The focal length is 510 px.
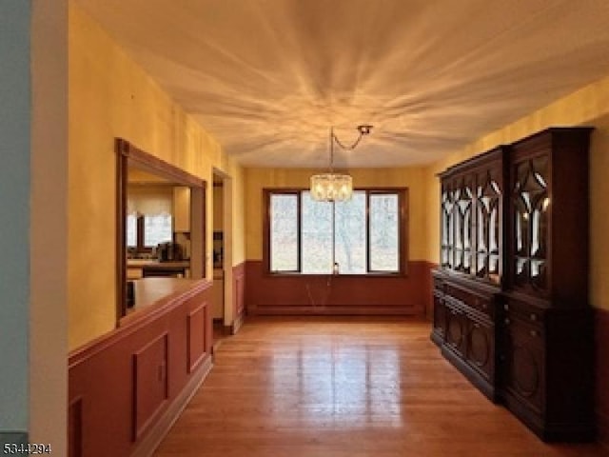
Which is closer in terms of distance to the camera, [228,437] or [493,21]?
[493,21]

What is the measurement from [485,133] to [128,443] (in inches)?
174

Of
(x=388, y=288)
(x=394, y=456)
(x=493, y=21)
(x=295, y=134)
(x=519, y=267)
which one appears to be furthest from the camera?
(x=388, y=288)

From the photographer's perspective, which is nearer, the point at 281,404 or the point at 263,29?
the point at 263,29

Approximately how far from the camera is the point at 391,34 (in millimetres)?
2600

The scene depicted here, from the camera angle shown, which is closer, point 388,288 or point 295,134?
point 295,134

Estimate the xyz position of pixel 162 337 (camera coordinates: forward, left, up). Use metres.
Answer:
(3.63, 1.02, -0.78)

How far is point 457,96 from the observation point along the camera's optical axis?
3797mm

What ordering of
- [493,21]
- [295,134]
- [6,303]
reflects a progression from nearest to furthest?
[6,303], [493,21], [295,134]

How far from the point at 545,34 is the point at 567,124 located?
4.89 feet

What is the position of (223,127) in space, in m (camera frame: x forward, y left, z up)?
(4.88, 0.78, 0.98)

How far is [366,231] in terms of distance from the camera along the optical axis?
849cm

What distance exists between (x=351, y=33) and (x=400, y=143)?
11.3 feet

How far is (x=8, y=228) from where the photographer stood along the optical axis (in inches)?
29.2

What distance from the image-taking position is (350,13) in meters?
2.36

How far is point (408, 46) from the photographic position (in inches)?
108

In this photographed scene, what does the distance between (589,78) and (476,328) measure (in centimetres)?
239

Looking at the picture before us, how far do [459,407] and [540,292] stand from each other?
1.18 meters

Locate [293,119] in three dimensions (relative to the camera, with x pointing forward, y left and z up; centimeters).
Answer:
(455, 10, 98)

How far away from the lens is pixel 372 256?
8.52 m

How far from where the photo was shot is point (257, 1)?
87.5 inches

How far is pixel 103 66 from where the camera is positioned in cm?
257

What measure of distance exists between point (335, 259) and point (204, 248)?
12.3 feet
